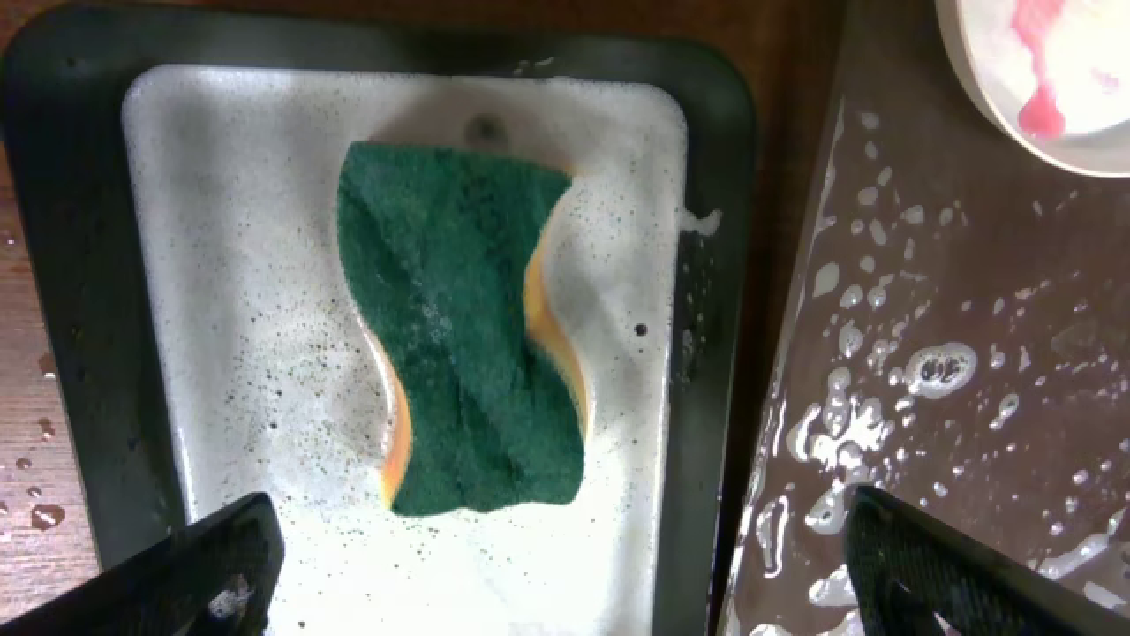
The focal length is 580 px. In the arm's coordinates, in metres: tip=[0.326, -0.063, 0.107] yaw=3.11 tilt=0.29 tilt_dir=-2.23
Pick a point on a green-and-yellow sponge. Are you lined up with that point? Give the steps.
Green-and-yellow sponge: pixel (470, 327)
Going straight down, the gripper lands at: (514, 362)
Offset right in the image ≈ -0.013 m
Offset up in the image ≈ 0.013 m
Image right, in the arm's axes = (cos(yaw), sin(yaw)) = (cos(3.11), sin(3.11)) = (-1.000, 0.032)
Image up, in the arm's axes = (-sin(yaw), cos(yaw)) = (-0.032, -1.000)
Move = offset right × image right + offset up × image up = -0.013 × (-1.000, 0.032) + 0.013 × (-0.032, -1.000) = (0.013, -0.013) m
New position = tip + move = (0.326, -0.063) + (0.013, -0.013) = (0.339, -0.076) m
Distance to move = √(0.013² + (-0.013)²) = 0.018 m
Lined up (within 0.02 m)? 0.018 < 0.02, so yes
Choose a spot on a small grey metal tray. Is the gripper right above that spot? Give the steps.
Small grey metal tray: pixel (89, 106)
Going straight down, the gripper lands at: (514, 362)
Offset right in the image ≈ -0.122 m
Offset up in the image ≈ 0.076 m
Image right, in the arm's axes = (cos(yaw), sin(yaw)) = (cos(3.11), sin(3.11)) = (-1.000, 0.032)
Image up, in the arm's axes = (-sin(yaw), cos(yaw)) = (-0.032, -1.000)
Move = offset right × image right + offset up × image up = -0.122 × (-1.000, 0.032) + 0.076 × (-0.032, -1.000) = (0.120, -0.080) m
New position = tip + move = (0.326, -0.063) + (0.120, -0.080) = (0.446, -0.143) m
Distance to move = √(0.120² + (-0.080)²) = 0.144 m
Lined up (within 0.02 m)? 0.144 ≥ 0.02, so no
